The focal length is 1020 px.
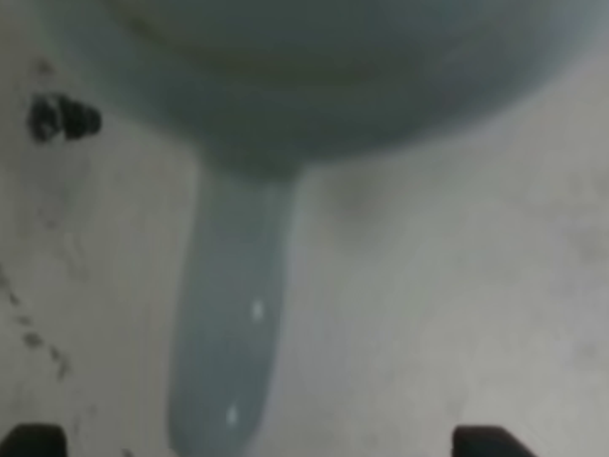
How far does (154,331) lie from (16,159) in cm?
3.6

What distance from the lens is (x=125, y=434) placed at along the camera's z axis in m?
0.18

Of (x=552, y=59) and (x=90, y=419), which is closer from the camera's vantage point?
(x=552, y=59)

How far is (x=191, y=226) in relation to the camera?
16.5 centimetres

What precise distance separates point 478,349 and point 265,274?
3.7cm

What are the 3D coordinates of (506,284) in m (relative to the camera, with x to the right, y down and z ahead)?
(0.032, 0.009, 0.169)

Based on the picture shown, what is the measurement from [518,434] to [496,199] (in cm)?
4.1

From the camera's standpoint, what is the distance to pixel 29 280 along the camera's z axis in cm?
16.7

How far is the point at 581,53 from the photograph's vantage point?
0.515 ft

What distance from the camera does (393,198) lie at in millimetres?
164

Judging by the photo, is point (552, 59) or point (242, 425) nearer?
point (552, 59)

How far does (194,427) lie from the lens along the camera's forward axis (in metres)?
0.18

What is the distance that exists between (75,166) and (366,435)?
0.220 ft

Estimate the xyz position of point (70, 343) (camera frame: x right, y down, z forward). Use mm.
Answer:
(-39, 19, 171)

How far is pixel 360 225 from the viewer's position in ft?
0.54

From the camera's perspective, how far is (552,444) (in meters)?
0.18

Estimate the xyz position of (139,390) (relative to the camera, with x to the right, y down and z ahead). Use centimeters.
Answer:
(-2.8, 2.8, 17.4)

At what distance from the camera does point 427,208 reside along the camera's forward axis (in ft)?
0.54

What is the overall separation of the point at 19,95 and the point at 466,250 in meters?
0.07

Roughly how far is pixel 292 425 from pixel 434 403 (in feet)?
0.08
